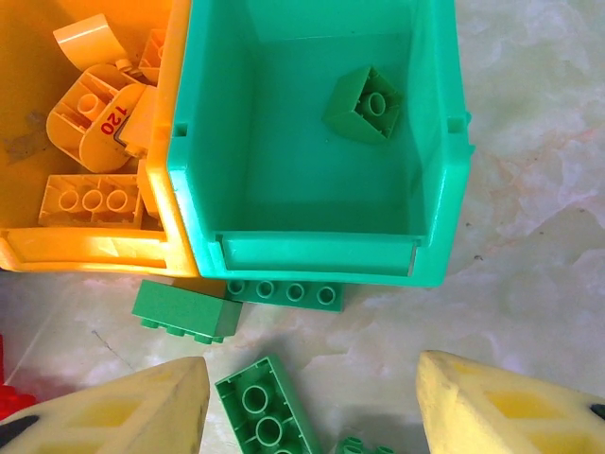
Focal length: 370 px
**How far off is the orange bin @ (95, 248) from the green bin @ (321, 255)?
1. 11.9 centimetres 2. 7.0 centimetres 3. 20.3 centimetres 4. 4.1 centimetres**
1.

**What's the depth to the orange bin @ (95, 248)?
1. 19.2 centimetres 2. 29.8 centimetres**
1.

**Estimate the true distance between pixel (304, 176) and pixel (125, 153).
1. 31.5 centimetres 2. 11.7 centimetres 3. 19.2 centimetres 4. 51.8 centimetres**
2.

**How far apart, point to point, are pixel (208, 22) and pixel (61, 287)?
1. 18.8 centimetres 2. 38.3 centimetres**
1.

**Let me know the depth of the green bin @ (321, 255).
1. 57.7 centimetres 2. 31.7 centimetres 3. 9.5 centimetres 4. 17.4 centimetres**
4.

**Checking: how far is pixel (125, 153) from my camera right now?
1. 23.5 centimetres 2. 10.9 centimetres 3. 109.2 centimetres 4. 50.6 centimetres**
1.

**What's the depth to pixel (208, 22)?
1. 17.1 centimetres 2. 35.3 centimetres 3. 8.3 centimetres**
1.

